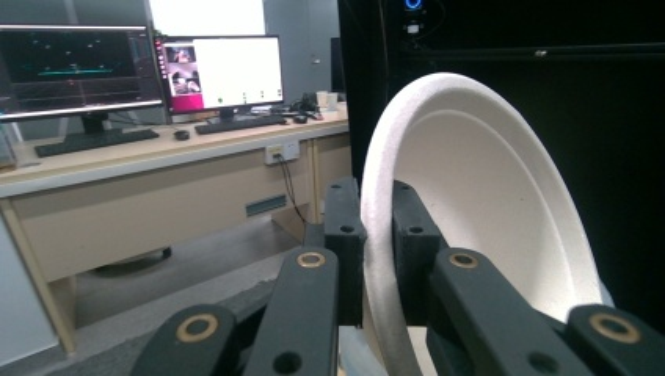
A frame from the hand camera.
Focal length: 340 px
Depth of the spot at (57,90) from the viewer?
around 139 centimeters
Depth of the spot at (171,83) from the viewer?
around 161 centimeters
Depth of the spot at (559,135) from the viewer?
around 104 centimeters
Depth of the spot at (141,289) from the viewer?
around 169 centimeters
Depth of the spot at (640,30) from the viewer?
around 82 centimeters
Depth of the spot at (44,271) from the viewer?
around 123 centimeters
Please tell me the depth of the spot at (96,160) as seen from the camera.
around 123 centimeters
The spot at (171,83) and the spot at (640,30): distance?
around 171 centimeters
